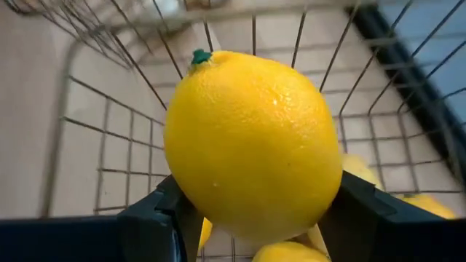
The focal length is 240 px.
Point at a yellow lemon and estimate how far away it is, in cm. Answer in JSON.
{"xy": [250, 142], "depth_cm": 6.3}
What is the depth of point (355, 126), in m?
0.24
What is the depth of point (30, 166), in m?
0.26
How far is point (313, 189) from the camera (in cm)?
6.7
